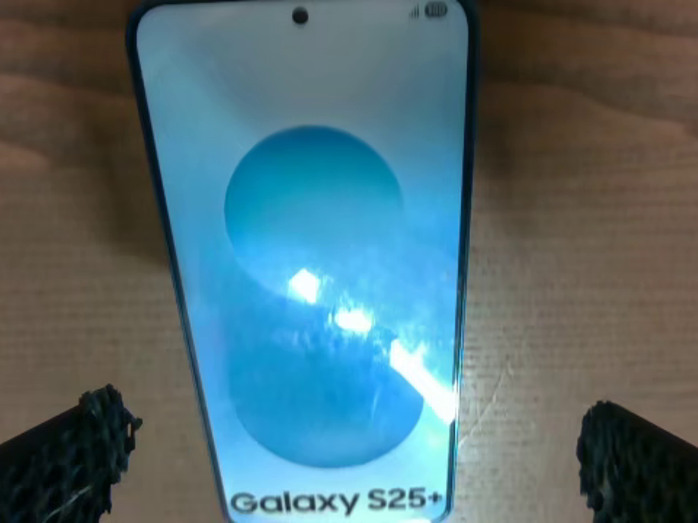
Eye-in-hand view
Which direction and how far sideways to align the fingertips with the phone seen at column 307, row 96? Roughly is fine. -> left: 1cm
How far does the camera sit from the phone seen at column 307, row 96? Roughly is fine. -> 10cm
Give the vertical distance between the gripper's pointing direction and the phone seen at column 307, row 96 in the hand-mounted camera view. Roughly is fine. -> up: 6cm
